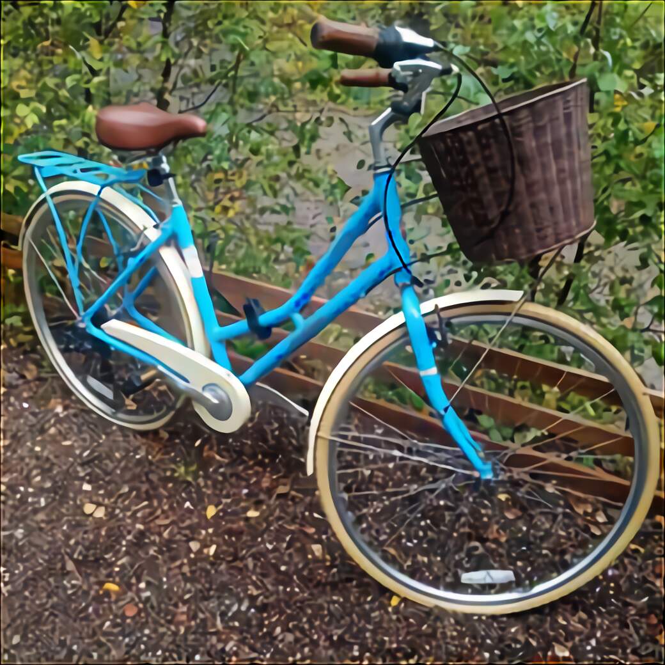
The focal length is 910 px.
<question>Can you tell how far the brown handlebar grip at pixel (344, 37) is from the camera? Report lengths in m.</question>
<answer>About 1.63 meters.</answer>
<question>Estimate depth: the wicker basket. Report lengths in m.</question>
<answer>About 1.62 meters.</answer>
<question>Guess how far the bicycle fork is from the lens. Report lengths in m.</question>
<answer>About 1.81 meters.</answer>
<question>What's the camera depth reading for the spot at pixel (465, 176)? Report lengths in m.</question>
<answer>About 1.63 meters.</answer>
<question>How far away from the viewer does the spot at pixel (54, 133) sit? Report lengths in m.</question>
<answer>About 2.00 meters.</answer>
